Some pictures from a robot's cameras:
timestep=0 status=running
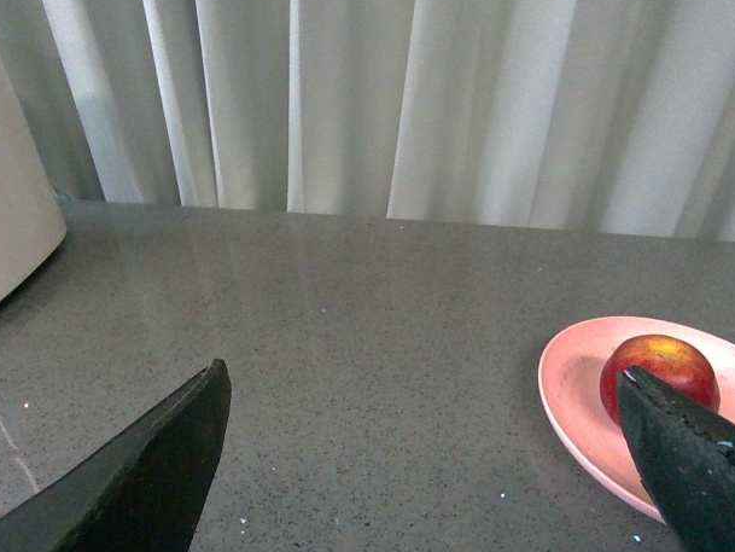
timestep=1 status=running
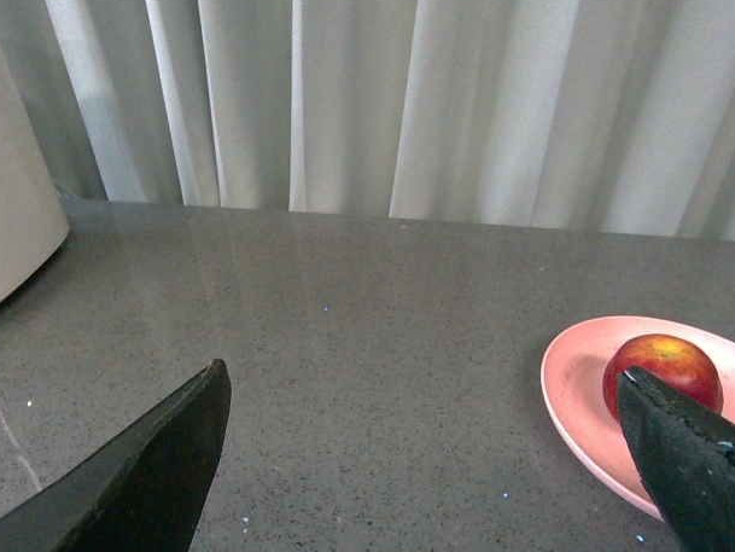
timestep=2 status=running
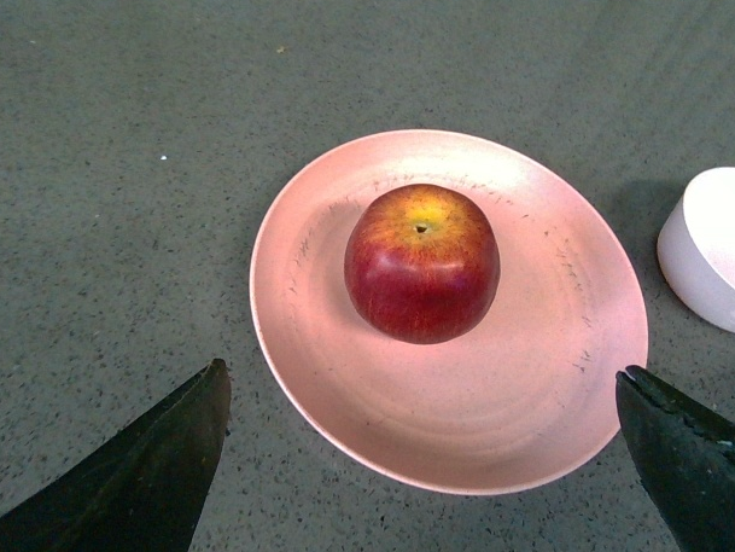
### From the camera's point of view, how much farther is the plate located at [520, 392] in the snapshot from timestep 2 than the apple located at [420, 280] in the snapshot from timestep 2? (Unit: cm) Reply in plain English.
It's 4.4 cm deeper.

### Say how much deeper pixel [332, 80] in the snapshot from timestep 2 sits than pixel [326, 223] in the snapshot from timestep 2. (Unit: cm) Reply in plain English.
8.3 cm, approximately.

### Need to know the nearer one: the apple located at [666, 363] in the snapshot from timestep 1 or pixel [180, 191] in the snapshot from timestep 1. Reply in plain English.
The apple located at [666, 363] in the snapshot from timestep 1 is in front.

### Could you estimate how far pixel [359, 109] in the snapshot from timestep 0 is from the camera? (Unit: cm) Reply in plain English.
Maybe 66.9 cm.

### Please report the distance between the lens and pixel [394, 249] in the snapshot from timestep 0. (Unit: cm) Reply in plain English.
I'd estimate 66.0 cm.

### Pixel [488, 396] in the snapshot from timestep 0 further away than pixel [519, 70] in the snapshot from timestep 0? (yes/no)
no

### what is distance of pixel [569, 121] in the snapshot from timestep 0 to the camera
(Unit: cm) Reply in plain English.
Maybe 62.0 cm.

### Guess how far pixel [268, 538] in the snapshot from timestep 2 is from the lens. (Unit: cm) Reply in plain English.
It's roughly 21.1 cm from the lens.

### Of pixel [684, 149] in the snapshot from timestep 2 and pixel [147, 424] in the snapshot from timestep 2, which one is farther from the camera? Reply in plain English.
Farther: pixel [684, 149] in the snapshot from timestep 2

